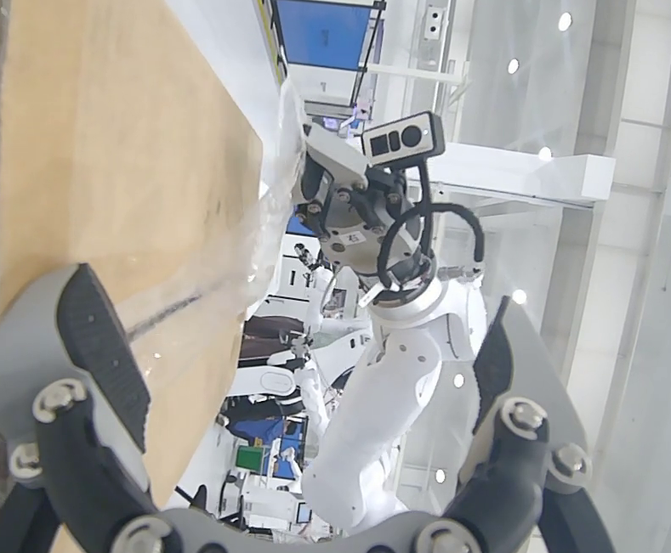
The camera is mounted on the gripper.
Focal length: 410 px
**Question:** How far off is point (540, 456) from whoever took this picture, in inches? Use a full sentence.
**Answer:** Point (540, 456) sits 3.2 in from the camera.

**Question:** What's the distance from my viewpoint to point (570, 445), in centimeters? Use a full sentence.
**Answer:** The camera is separated from point (570, 445) by 8.5 cm.

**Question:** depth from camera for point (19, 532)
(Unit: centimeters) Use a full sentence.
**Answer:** The camera sees point (19, 532) at a depth of 6.9 cm.

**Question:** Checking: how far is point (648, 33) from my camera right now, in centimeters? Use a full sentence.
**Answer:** Measured from the camera, point (648, 33) is 446.7 cm away.

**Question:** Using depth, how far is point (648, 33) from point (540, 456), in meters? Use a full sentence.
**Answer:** Point (540, 456) lies at a distance from point (648, 33) of about 6.155 m.

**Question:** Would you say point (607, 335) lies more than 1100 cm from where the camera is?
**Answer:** No

